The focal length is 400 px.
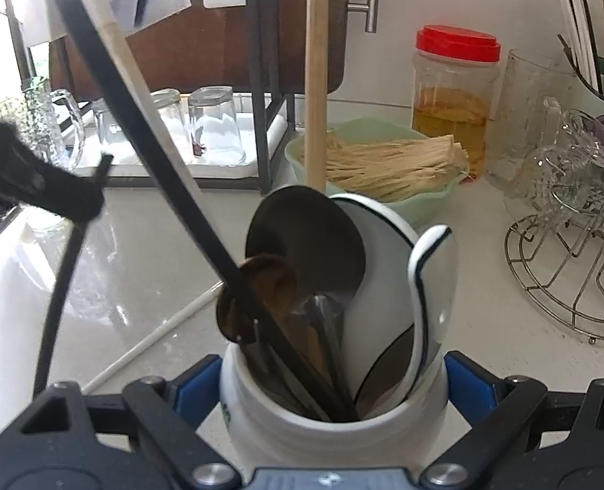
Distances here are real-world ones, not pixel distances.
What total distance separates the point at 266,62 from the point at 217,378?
36.0cm

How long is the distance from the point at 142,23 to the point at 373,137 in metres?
0.268

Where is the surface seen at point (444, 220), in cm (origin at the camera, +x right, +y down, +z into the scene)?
(14.0, -2.5, 37.4)

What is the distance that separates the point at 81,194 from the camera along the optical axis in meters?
0.143

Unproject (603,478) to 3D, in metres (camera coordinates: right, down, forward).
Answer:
(0.048, 0.037, 0.042)

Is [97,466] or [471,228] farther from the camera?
[471,228]

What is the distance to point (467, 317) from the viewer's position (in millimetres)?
280

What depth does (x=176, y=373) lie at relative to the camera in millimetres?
252

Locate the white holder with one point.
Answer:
[271,421]

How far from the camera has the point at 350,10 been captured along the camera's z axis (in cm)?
37.6

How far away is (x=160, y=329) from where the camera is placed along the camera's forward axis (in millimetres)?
280

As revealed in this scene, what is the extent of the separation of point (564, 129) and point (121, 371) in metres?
0.388

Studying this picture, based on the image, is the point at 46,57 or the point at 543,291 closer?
the point at 543,291

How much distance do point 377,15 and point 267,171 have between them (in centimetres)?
20.6

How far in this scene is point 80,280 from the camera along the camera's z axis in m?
0.324

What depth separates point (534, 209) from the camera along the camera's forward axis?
0.380 meters

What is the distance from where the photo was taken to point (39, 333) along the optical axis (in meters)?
0.278

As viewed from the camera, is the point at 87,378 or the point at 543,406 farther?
the point at 87,378
